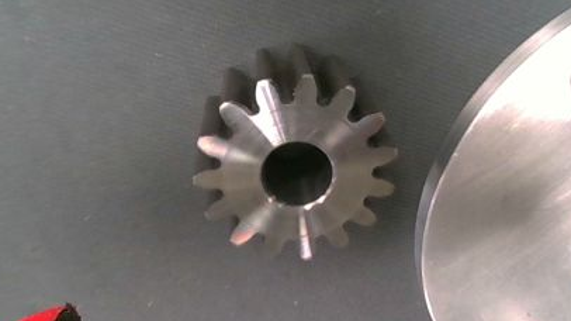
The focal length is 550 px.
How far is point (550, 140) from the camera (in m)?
0.129
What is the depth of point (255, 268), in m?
0.149
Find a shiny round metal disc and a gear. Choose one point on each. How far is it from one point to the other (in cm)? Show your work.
Shiny round metal disc: pixel (550, 130), depth ~ 12.8 cm
Gear: pixel (294, 178), depth ~ 11.8 cm
Offset across the image ~ 6.1 cm
Depth offset = 12.8 - 11.8 = 1.0 cm
Total distance = sqrt(offset across the image**2 + depth offset**2) = sqrt(6.1**2 + 1.0**2) = 6.2 cm
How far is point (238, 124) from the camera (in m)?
0.103
